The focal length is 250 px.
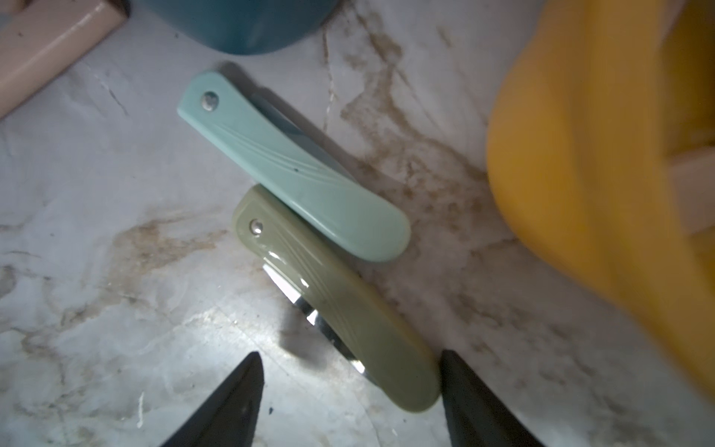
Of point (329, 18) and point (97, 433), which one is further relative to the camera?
point (97, 433)

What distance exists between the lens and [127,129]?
0.352 ft

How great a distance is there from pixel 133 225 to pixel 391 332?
0.388 ft

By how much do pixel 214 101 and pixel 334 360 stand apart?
0.105 m

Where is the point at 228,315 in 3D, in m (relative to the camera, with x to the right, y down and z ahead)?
(-0.053, 0.037, 0.108)

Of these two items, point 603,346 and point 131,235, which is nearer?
point 603,346

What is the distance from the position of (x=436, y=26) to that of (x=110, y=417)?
0.705ft

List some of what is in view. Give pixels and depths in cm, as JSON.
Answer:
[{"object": "mint knife", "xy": [295, 174], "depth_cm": 9.0}]

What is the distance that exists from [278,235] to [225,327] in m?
0.049

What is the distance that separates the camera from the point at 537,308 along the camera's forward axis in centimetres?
9.0

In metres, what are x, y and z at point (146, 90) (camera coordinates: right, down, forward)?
(-0.086, -0.051, 0.105)

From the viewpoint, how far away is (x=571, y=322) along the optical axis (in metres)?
0.089

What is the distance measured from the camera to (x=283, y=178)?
0.299 ft

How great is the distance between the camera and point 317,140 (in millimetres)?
97

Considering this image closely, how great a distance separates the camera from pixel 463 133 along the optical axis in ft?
0.292

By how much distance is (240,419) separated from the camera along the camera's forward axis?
0.255 ft

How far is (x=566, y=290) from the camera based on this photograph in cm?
8.9
